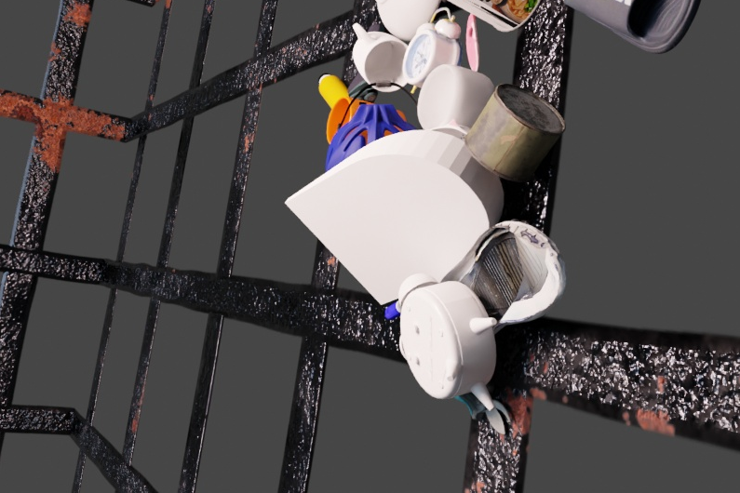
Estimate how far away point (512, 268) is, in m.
0.91
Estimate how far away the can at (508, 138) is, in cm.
96.8
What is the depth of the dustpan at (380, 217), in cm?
105.5
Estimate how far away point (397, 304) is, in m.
1.13
